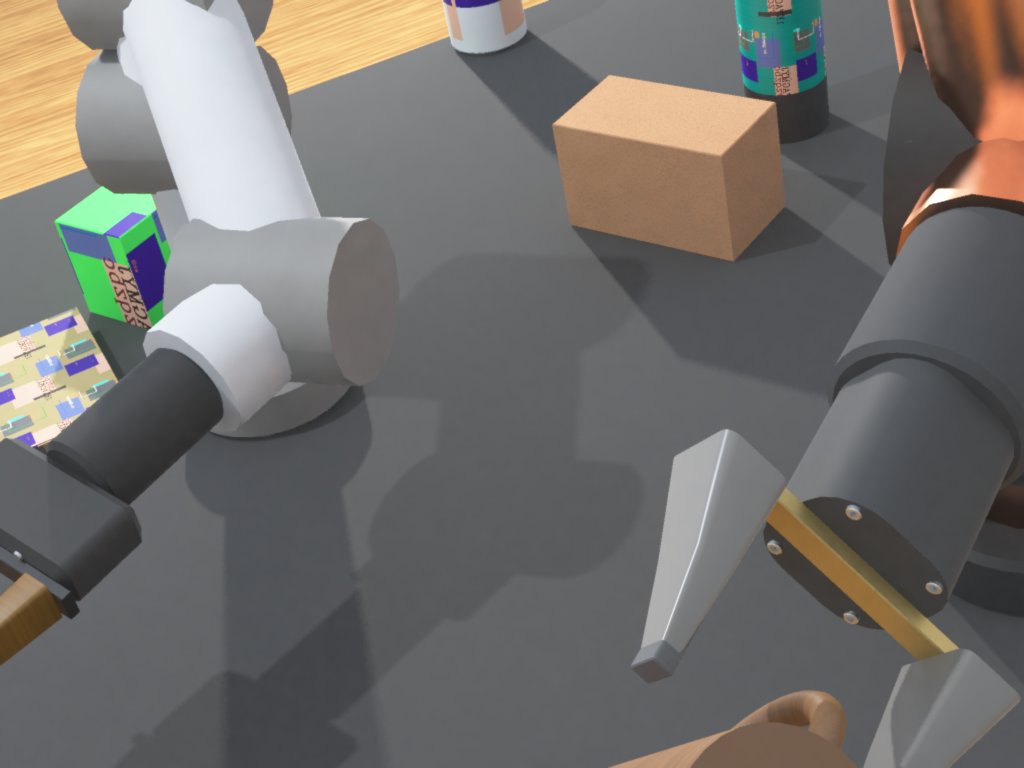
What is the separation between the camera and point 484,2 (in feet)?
4.619

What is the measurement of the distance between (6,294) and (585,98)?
1.495ft

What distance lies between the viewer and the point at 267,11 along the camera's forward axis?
0.982 m

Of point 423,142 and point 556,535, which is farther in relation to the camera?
point 423,142

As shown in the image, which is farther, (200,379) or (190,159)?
(190,159)

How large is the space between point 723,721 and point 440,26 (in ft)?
8.061

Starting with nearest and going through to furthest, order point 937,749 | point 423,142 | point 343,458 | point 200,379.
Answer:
point 937,749, point 200,379, point 343,458, point 423,142

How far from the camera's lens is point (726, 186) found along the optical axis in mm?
1097

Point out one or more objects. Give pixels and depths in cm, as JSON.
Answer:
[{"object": "box", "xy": [671, 165], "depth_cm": 111.2}]

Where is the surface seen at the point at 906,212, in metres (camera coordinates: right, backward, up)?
(0.144, -0.622, 0.063)

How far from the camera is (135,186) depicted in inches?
38.96

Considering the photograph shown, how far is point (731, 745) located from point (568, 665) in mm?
453

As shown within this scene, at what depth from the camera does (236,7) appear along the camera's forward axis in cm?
94.0

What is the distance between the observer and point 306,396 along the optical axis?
1.058 m

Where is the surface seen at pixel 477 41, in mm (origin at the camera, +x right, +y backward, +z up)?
(-29, -1430, 288)

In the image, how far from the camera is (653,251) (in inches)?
45.60

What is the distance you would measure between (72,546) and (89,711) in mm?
167

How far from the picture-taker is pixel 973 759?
779 mm
